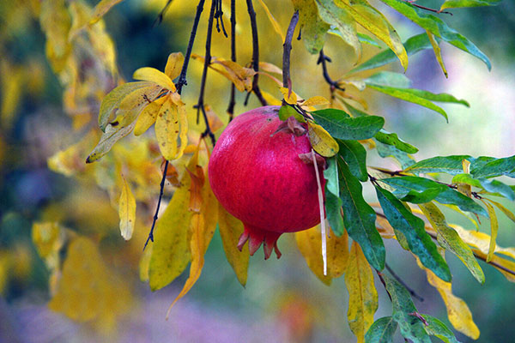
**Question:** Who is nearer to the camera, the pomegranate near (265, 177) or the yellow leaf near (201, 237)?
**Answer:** pomegranate

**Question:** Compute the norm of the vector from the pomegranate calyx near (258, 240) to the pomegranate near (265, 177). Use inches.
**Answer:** 2.5

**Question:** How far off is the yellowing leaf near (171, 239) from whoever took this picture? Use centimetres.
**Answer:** 47.4

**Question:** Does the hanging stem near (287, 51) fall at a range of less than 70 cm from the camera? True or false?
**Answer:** true

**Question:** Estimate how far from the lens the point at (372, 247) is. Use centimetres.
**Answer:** 37.3

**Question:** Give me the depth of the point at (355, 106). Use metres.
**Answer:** 0.528

